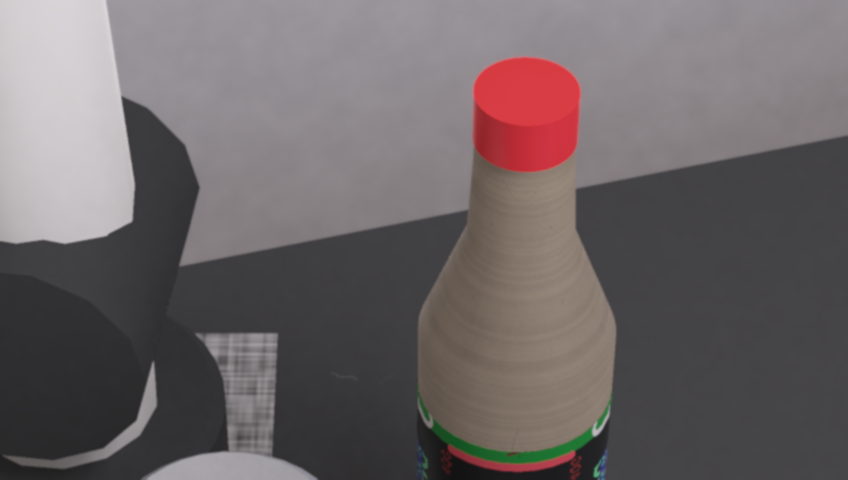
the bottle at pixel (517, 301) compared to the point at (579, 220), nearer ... The bottle at pixel (517, 301).
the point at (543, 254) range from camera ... 759 millimeters.
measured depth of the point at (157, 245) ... 858 millimeters.
